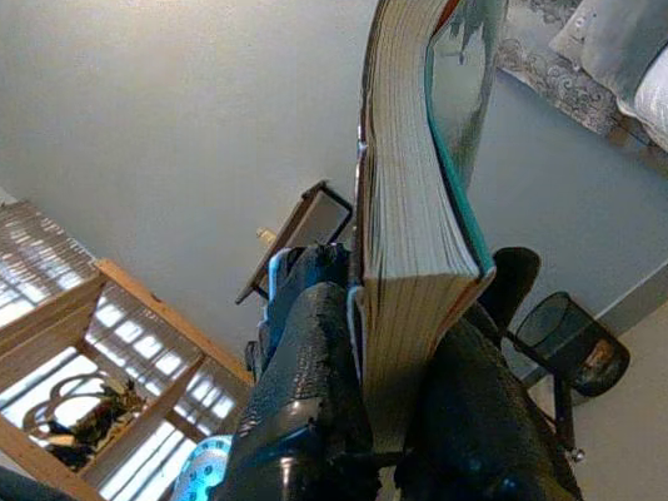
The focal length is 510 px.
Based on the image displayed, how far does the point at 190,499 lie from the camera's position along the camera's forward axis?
0.299 metres

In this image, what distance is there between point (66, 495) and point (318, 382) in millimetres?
1122

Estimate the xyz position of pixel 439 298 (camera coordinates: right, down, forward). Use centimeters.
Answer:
(1.3, 0.6, 6.2)

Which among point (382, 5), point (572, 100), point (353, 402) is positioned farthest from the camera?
point (572, 100)

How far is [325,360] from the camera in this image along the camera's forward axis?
0.210 feet

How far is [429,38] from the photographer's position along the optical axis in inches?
3.13

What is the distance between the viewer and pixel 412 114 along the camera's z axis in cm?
7.2

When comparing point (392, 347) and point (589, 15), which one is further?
point (589, 15)

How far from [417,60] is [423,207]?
26 millimetres

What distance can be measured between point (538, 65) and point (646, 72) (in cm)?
25.6

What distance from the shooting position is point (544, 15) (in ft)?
3.915

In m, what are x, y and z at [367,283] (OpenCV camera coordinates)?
(0.004, 0.004, 0.060)

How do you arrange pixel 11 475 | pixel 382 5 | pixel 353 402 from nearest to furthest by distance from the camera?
1. pixel 353 402
2. pixel 382 5
3. pixel 11 475

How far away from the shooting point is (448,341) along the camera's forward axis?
68mm

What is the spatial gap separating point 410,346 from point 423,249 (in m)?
0.013

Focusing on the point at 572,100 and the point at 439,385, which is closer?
the point at 439,385

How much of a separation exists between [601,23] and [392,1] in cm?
123.0

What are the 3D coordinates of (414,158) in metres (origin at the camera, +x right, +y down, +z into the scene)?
(0.011, -0.012, 0.068)

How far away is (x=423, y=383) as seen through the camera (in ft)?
0.219

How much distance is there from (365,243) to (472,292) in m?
0.014

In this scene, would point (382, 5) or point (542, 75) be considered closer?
point (382, 5)

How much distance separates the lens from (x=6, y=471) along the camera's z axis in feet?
3.074

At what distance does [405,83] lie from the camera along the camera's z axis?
0.075 m
